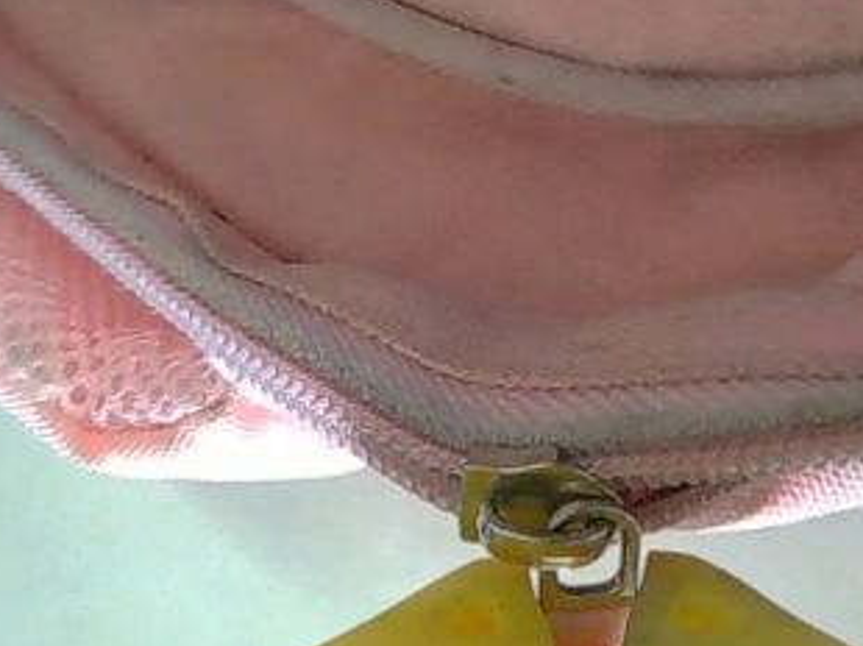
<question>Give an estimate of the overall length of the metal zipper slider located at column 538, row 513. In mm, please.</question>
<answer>16 millimetres</answer>
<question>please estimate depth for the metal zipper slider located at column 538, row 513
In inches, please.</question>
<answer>3.5 inches</answer>
